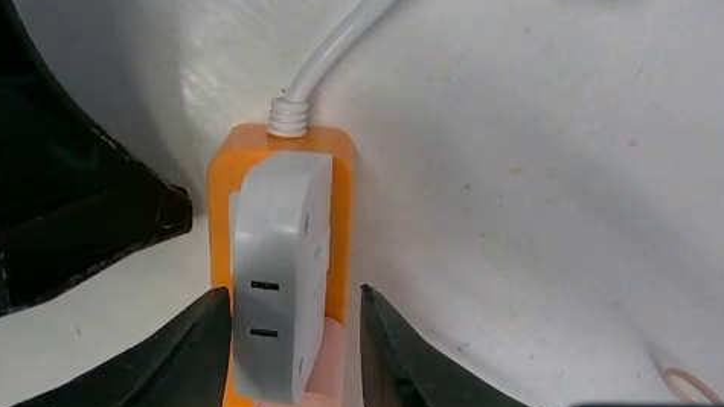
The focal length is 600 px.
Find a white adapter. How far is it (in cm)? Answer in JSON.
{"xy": [279, 246], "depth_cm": 14.2}
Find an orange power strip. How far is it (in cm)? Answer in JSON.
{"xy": [249, 144], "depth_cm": 19.7}
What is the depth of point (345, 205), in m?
0.199
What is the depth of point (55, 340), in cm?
26.5
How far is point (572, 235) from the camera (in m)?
0.230
